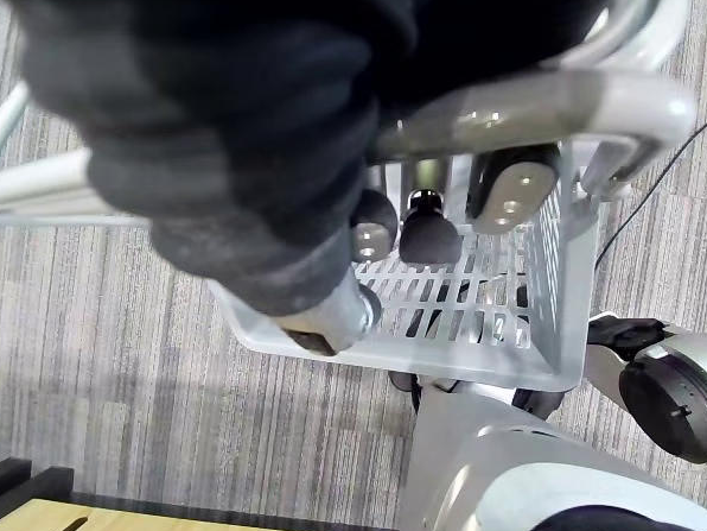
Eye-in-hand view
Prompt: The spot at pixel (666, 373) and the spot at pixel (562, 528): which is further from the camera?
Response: spot at pixel (666, 373)

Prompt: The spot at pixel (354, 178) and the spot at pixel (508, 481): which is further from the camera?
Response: spot at pixel (508, 481)

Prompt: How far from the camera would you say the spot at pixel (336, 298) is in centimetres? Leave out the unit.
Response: 8.7

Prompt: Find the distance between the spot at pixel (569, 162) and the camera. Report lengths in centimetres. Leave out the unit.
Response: 10.4

